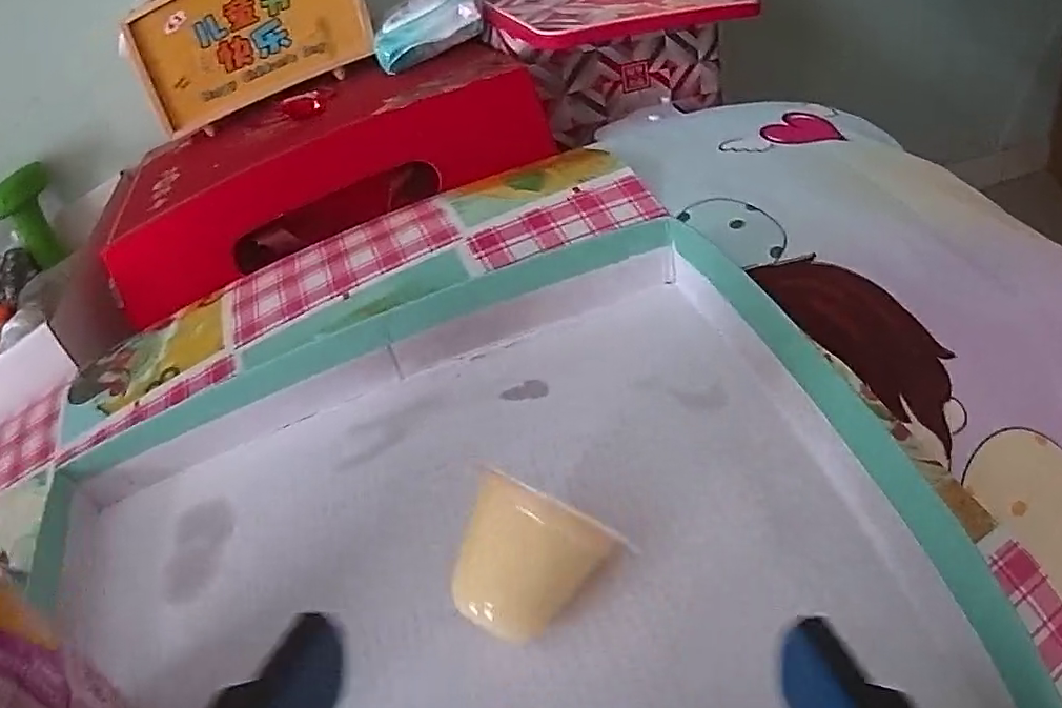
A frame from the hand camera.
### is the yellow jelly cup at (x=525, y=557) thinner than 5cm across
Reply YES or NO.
YES

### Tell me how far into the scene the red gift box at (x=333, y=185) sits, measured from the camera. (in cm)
40.0

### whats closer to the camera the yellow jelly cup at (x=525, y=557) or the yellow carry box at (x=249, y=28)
yellow jelly cup

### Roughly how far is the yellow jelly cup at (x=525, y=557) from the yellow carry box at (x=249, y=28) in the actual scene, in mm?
521

